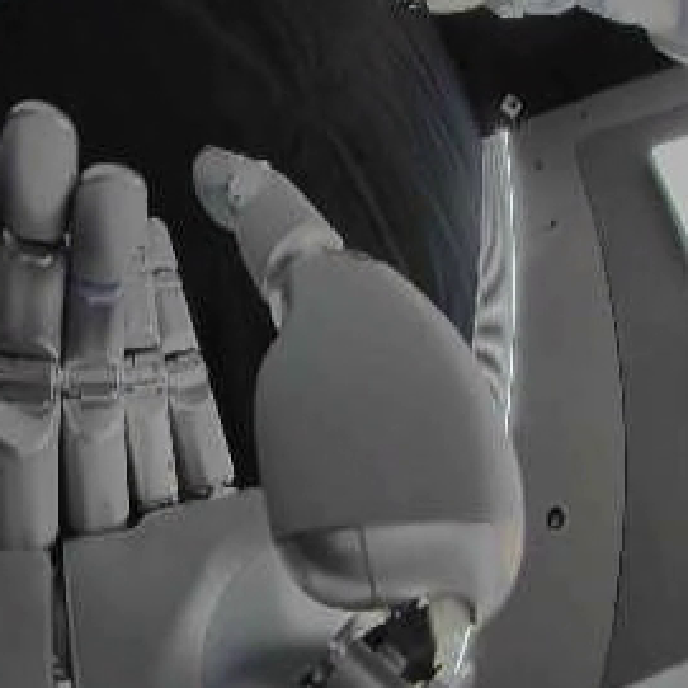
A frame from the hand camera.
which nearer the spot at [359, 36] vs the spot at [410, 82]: spot at [359, 36]
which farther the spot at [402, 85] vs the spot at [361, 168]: spot at [402, 85]
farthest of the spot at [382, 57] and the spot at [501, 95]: spot at [501, 95]
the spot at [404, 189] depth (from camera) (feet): 5
